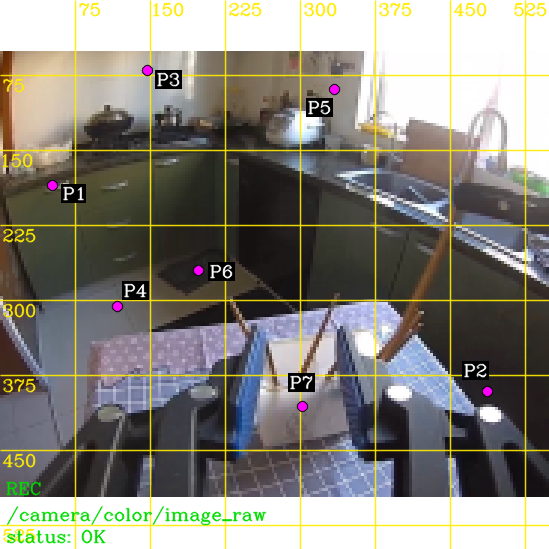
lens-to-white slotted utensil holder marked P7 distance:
0.3 meters
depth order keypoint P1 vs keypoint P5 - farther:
Keypoint P5
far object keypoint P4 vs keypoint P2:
Keypoint P4
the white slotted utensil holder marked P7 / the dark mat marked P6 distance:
1.7 meters
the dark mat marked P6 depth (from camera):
1.9 meters
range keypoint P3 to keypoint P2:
2.5 meters
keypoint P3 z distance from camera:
1.6 meters
